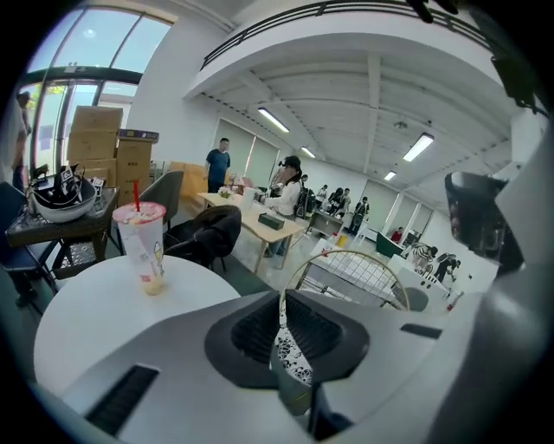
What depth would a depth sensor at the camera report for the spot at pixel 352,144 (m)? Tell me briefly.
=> 3.06 meters from the camera.
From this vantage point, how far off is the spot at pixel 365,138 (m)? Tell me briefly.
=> Somewhere near 2.45 meters.
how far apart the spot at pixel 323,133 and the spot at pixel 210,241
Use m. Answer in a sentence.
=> I'd say 4.14 meters.
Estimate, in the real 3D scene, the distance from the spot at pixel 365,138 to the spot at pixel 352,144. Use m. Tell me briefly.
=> roughly 0.63 meters
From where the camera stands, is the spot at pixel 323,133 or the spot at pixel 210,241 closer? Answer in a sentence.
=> The nearer one is the spot at pixel 210,241.
